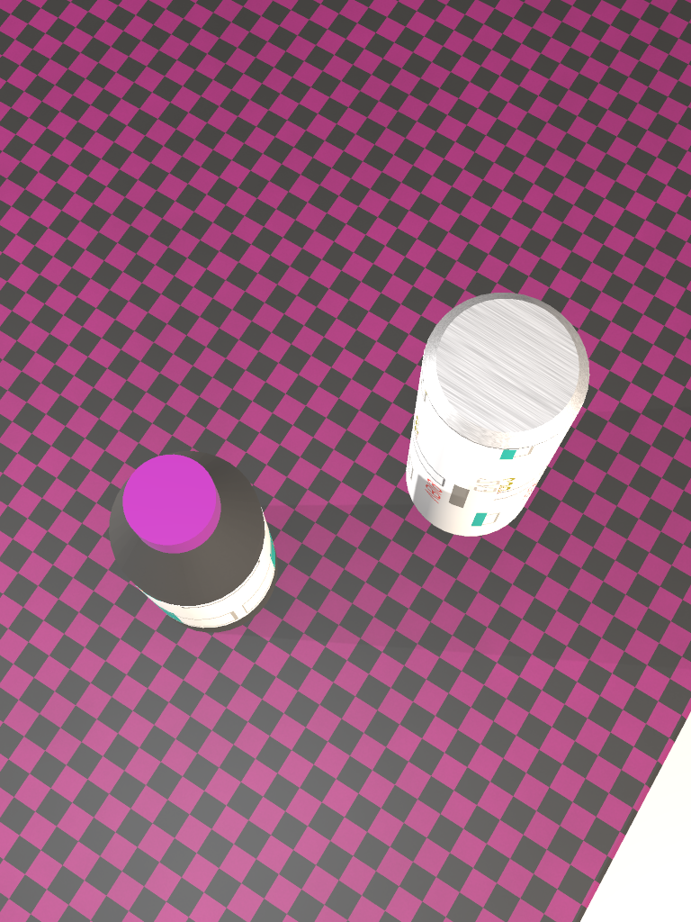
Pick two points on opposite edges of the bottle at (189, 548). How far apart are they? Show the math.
Actual span: about 5.2 cm
Edges: (145, 593), (252, 486)
Span in the image = sqrt((252 - 145)^2 + (593 - 486)^2) = 151 px
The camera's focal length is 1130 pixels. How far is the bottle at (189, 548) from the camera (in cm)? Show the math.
Depth = focal length * actual span / span in the image = 1130 * 5.2 / 151 = 38.9 cm
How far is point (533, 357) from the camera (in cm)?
35.7
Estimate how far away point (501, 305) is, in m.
0.36
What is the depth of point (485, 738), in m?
0.45
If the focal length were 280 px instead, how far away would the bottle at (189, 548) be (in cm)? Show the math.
Depth = focal length * actual span / span in the image = 280 * 5.2 / 151 = 9.6 cm
